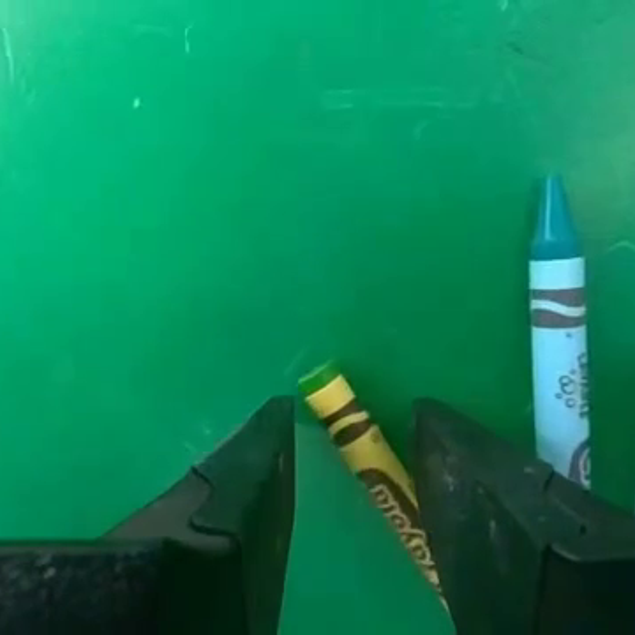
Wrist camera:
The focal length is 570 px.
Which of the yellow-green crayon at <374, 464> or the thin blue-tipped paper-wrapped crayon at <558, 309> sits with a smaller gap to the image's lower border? the yellow-green crayon
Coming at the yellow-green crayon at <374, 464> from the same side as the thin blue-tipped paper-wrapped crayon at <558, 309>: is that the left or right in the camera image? right
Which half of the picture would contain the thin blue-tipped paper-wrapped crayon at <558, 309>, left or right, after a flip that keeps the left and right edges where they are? right
